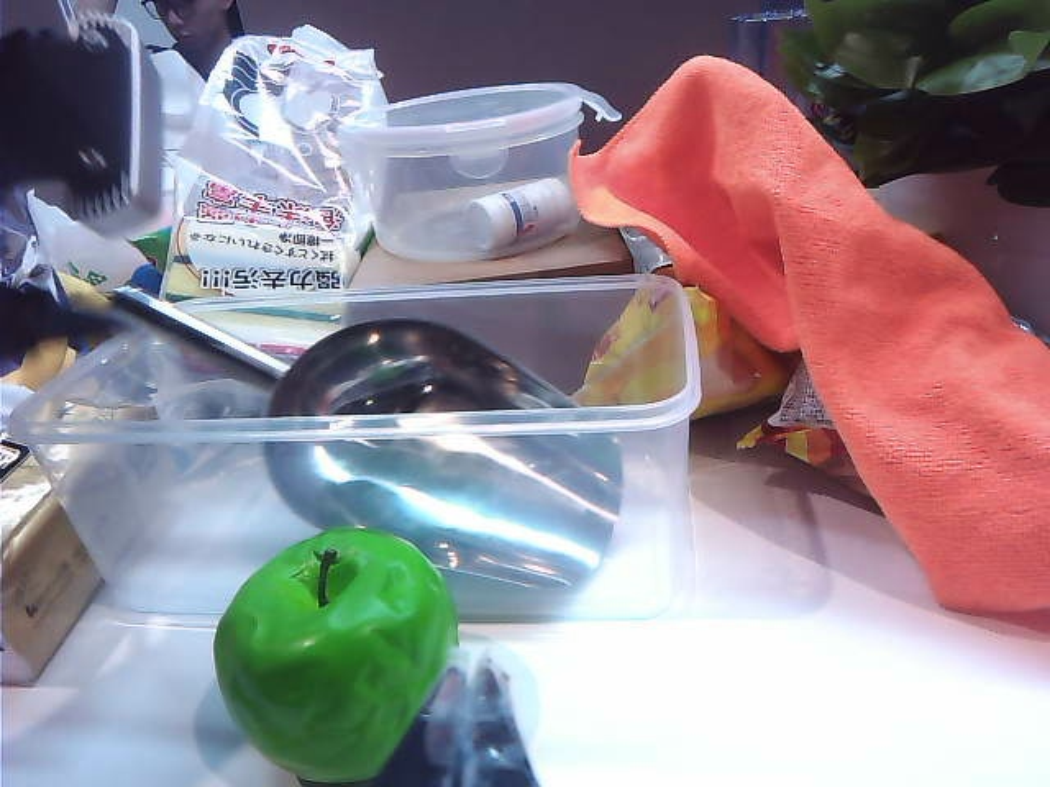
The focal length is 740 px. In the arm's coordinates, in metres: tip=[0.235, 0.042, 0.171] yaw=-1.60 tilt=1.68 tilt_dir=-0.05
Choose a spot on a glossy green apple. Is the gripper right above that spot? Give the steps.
Glossy green apple: pixel (337, 648)
Going straight down, the gripper lands: below the image
Gap right in the image ≈ -0.067 m
Gap up in the image ≈ 0.100 m
Image right, in the arm's axes = (cos(yaw), sin(yaw)) = (cos(-1.60), sin(-1.60)) = (-0.029, -1.000)
Image up, in the arm's axes = (-sin(yaw), cos(yaw)) = (1.000, -0.029)
Move = gap right × image right + gap up × image up = -0.067 × (-0.029, -1.000) + 0.100 × (1.000, -0.029) = (0.102, 0.064) m
Goal = tip + move = (0.235, 0.042) + (0.102, 0.064) = (0.337, 0.106) m
Distance to move = √(0.102² + 0.064²) = 0.120 m
Lined up (within 0.02 m)? 0.120 ≥ 0.02, so no
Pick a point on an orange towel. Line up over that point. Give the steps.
Orange towel: pixel (853, 312)
Going straight down, the gripper lands: below the image
Gap right in the image ≈ 0.130 m
Gap up in the image ≈ 0.224 m
Image right, in the arm's axes = (cos(yaw), sin(yaw)) = (cos(-1.60), sin(-1.60)) = (-0.029, -1.000)
Image up, in the arm's axes = (-sin(yaw), cos(yaw)) = (1.000, -0.029)
Move = gap right × image right + gap up × image up = 0.130 × (-0.029, -1.000) + 0.224 × (1.000, -0.029) = (0.220, -0.136) m
Goal = tip + move = (0.235, 0.042) + (0.220, -0.136) = (0.455, -0.094) m
Distance to move = √(0.220² + (-0.136)²) = 0.259 m
Lined up to begin with (within 0.02 m)? 0.259 ≥ 0.02, so no
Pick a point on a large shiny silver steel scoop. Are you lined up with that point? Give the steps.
Large shiny silver steel scoop: pixel (443, 466)
Going straight down, the gripper lands: below the image
Gap right in the image ≈ -0.041 m
Gap up in the image ≈ 0.175 m
Image right, in the arm's axes = (cos(yaw), sin(yaw)) = (cos(-1.60), sin(-1.60)) = (-0.029, -1.000)
Image up, in the arm's axes = (-sin(yaw), cos(yaw)) = (1.000, -0.029)
Move = gap right × image right + gap up × image up = -0.041 × (-0.029, -1.000) + 0.175 × (1.000, -0.029) = (0.176, 0.036) m
Goal = tip + move = (0.235, 0.042) + (0.176, 0.036) = (0.411, 0.078) m
Distance to move = √(0.176² + 0.036²) = 0.180 m
Lined up (within 0.02 m)? 0.180 ≥ 0.02, so no
